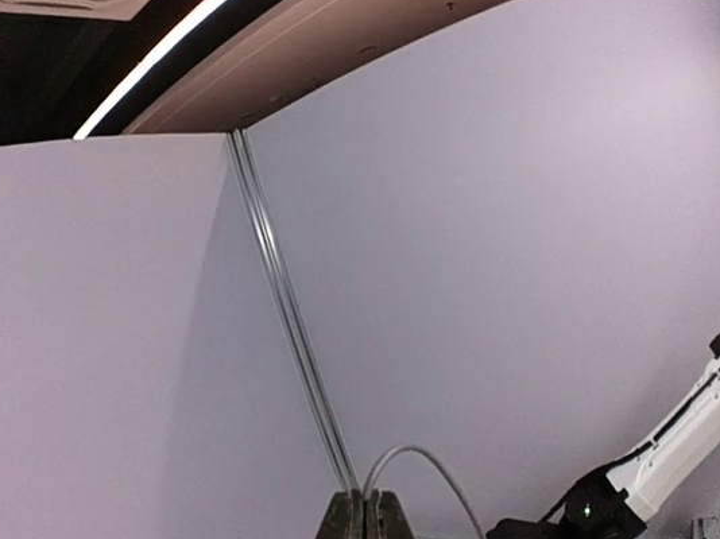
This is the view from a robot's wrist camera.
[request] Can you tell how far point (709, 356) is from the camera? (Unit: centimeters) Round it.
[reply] It's 56 centimeters away.
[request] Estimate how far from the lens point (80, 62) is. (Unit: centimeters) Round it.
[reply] I'd say 270 centimeters.
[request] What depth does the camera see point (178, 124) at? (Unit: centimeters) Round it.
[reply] Looks like 348 centimeters.
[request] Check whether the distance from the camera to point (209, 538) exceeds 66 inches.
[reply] no
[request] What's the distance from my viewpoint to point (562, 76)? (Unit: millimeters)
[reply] Somewhere near 606 millimeters.
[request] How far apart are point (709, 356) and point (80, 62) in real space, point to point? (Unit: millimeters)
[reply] ~3734 millimeters
